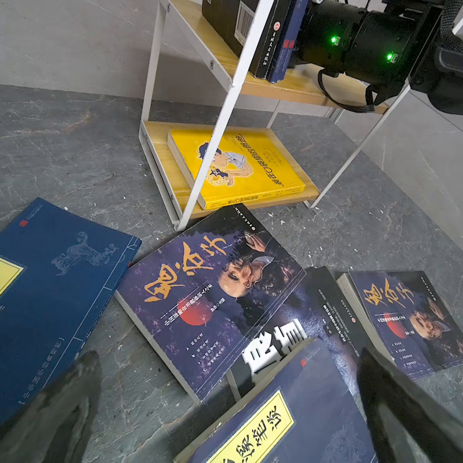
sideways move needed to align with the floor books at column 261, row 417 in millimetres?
Right 28 millimetres.
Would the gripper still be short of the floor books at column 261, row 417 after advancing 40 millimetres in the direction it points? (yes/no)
Yes.
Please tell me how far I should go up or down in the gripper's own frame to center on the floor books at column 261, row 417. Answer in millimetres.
Down 167 millimetres.
